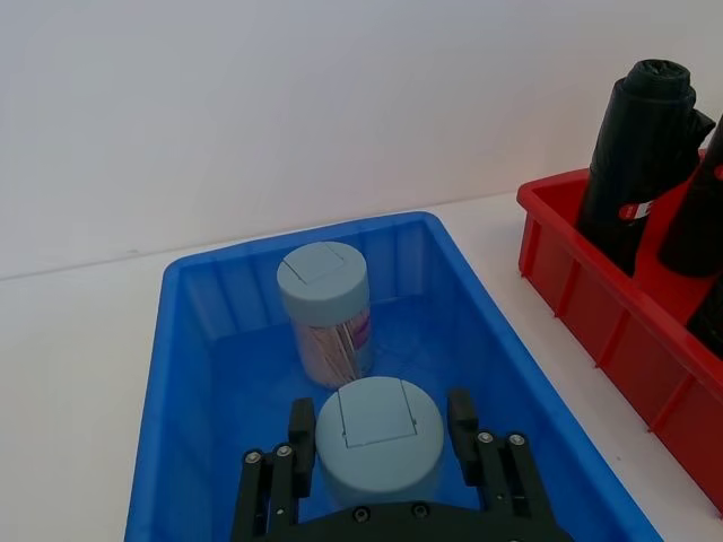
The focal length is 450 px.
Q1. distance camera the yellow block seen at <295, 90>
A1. Yellow block not found.

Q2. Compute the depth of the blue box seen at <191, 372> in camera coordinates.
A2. 229 mm.

